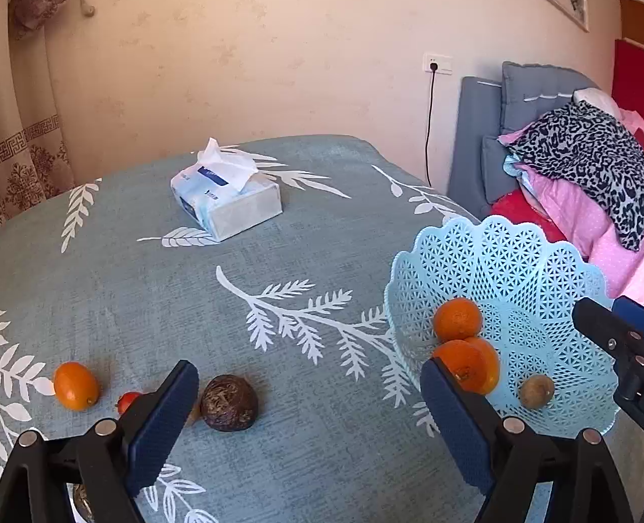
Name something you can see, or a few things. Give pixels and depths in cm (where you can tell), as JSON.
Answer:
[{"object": "small brown kiwi", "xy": [537, 392], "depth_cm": 16.4}, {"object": "blue leaf-print cloth", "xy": [162, 306], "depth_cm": 25.4}, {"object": "light blue lattice basket", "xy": [504, 267], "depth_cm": 26.2}, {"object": "tiny red fruit", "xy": [129, 400]}, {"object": "tissue pack", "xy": [227, 196], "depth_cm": 31.2}, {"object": "dark brown wrinkled fruit", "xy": [229, 402], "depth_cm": 17.0}]

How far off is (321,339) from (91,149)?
1.091m

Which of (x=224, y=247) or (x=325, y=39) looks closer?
(x=224, y=247)

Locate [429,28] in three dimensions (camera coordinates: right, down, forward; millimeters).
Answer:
(479, -1027, 1023)

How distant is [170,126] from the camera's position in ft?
2.991

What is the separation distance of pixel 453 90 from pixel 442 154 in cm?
34.6

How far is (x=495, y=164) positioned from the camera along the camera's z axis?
1244 mm

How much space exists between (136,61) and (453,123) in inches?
55.36

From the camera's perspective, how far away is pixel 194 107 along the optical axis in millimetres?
911

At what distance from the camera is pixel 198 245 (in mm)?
321

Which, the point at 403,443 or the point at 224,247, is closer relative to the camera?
the point at 403,443

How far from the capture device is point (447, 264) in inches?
10.33

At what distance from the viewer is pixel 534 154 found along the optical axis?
1.099 m

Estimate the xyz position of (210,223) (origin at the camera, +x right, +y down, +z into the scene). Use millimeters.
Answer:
(-115, -40, 308)

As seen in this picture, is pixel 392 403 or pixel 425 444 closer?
pixel 425 444

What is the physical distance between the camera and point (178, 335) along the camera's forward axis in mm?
232

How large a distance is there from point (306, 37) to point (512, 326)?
3.677ft

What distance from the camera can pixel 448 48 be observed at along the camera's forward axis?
3.635ft
